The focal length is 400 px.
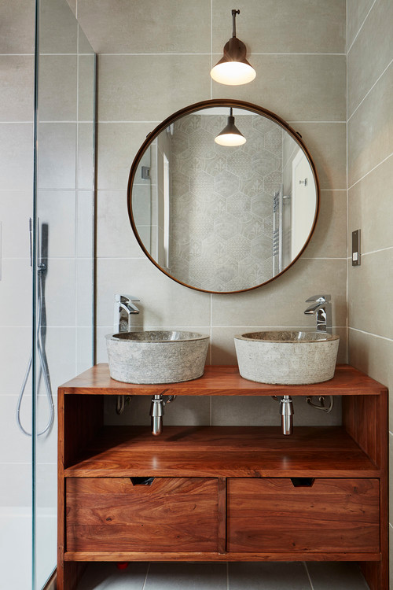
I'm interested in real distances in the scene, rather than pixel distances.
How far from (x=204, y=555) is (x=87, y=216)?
4.50 feet

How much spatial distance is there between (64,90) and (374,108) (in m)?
1.13

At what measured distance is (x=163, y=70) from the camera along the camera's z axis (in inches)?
70.4

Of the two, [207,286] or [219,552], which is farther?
[207,286]

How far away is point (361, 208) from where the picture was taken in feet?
5.25

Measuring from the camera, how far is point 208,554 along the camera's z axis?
1.36 m

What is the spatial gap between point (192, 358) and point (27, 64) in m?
1.41

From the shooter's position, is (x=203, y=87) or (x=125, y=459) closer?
(x=125, y=459)

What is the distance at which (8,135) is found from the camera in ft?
5.53

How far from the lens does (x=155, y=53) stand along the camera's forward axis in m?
1.79

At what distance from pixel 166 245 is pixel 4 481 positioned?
1.20 meters

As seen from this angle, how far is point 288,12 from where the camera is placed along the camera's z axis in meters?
1.77

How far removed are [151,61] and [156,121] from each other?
10.5 inches

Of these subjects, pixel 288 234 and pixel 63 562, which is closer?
pixel 63 562

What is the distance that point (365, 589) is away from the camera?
57.4 inches

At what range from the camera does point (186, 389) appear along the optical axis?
136 centimetres

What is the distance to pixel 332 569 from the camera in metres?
1.58

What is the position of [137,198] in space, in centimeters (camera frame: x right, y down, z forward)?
(-27, -43, 179)

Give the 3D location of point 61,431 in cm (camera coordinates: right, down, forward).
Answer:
(-45, 46, 135)

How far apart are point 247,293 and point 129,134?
0.89 metres

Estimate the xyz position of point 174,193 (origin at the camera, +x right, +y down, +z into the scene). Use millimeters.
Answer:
(-97, -452, 1790)
